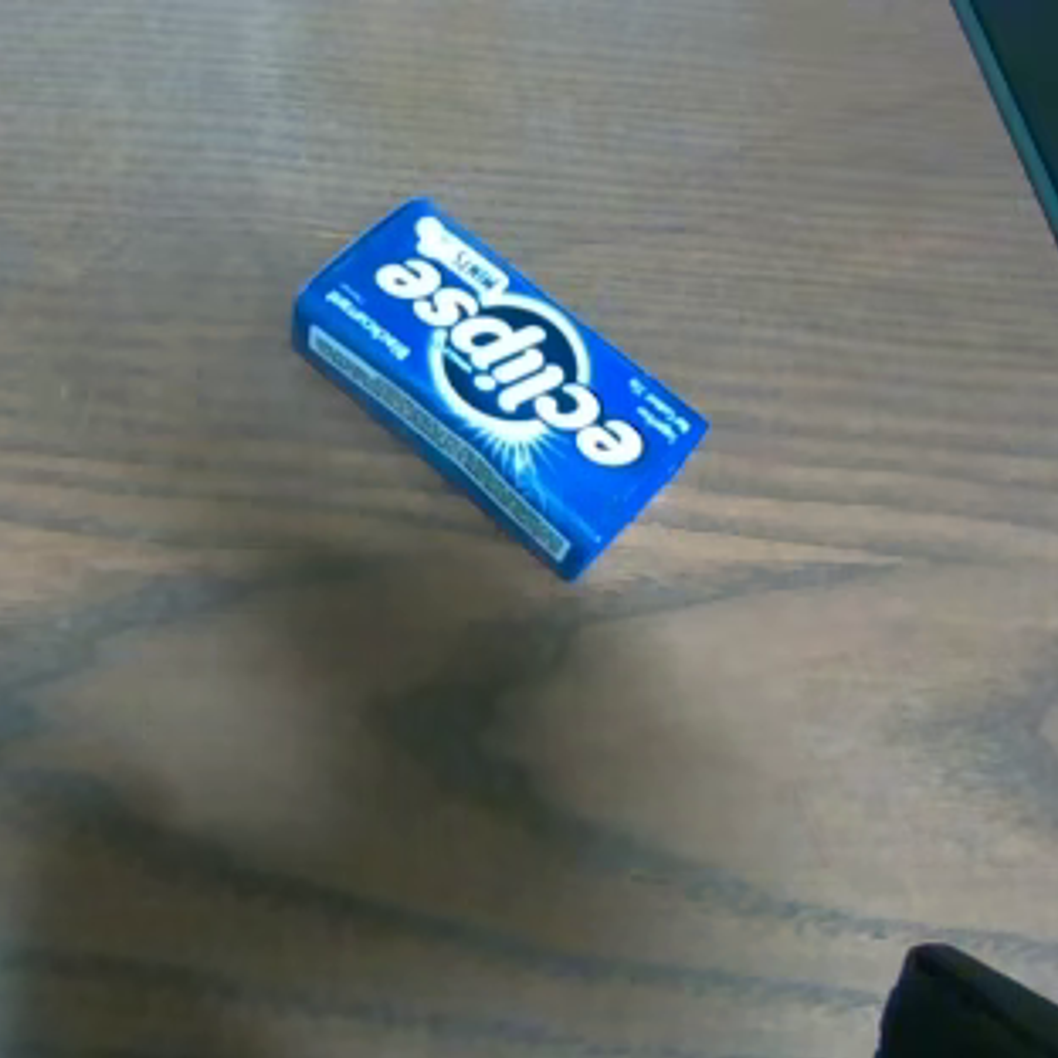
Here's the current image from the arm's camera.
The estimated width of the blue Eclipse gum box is 4 centimetres.
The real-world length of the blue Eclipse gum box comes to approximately 8 centimetres.
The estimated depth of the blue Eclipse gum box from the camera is 21 centimetres.
